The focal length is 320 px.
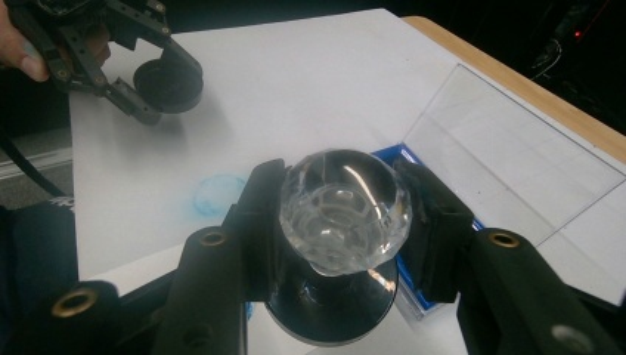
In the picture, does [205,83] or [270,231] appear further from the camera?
[205,83]

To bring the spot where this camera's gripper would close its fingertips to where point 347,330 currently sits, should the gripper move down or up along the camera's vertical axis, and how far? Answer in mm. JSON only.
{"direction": "down", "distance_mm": 37}

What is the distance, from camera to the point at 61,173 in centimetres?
102.4

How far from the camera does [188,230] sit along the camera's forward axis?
23.9 centimetres

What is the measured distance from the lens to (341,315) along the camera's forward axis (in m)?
0.096

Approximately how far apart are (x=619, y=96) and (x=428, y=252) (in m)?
2.032

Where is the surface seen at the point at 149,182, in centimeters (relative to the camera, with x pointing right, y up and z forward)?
(-13.4, -0.4, 26.5)

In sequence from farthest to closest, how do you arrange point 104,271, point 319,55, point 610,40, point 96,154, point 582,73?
point 582,73 > point 610,40 > point 319,55 > point 96,154 > point 104,271

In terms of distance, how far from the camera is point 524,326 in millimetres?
49

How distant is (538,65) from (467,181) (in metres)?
1.766

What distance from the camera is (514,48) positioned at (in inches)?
53.98

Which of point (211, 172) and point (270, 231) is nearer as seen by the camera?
point (270, 231)

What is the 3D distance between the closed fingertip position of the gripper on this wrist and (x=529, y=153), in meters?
0.189

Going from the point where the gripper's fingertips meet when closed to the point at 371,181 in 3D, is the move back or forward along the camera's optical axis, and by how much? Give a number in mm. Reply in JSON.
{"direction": "back", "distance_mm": 27}

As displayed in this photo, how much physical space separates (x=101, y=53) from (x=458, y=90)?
317 mm

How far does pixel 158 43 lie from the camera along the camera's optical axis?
280 mm

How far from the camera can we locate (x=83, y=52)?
233 millimetres

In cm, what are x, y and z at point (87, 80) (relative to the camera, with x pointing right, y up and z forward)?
(-16.5, 7.2, 23.4)

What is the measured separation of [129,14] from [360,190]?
276 millimetres

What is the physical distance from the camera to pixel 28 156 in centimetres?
105.5

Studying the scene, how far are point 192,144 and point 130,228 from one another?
3.82 inches

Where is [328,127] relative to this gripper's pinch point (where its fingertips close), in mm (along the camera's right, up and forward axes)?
(9, 61, 221)

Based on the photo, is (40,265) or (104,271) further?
(40,265)

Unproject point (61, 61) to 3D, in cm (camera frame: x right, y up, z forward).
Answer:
(-17.5, 8.2, 22.3)

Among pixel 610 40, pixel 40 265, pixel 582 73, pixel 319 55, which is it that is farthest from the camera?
pixel 582 73

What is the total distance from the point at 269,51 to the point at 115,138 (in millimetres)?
229

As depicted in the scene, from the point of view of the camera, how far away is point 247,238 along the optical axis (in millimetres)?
77
